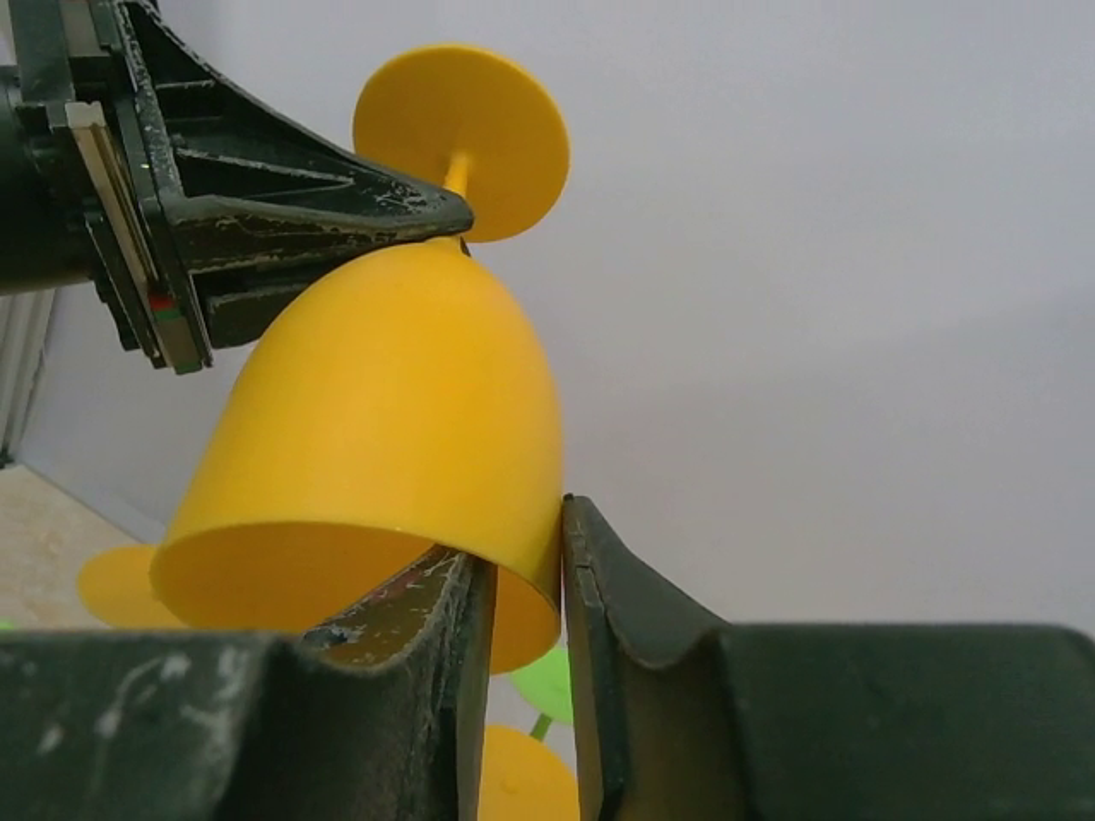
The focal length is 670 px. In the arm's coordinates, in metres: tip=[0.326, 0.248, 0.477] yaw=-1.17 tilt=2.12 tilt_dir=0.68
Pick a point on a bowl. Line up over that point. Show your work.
Bowl: at (385, 454)
Spot straight below the gripper: (530, 507)
Error right in the picture ~ -0.031 m
Error up in the picture ~ -0.022 m (as if seen from straight overhead; perspective puts the point's pixel above the landing spot)
Picture right, in the arm's axes = (cos(yaw), sin(yaw)) = (cos(-1.17), sin(-1.17)) = (0.390, -0.921)
Picture up, in the arm's axes = (-sin(yaw), cos(yaw)) = (0.921, 0.390)
Move = error right * picture right + error up * picture up = -0.031 * (0.390, -0.921) + (-0.022) * (0.921, 0.390) = (-0.032, 0.020) m
New position = tip + move = (0.326, 0.248) + (-0.032, 0.020) = (0.294, 0.268) m
Distance to move = sqrt((-0.032)**2 + 0.020**2) = 0.038 m
Lined up before moving (within 0.02 m)? 0.038 >= 0.02, so no
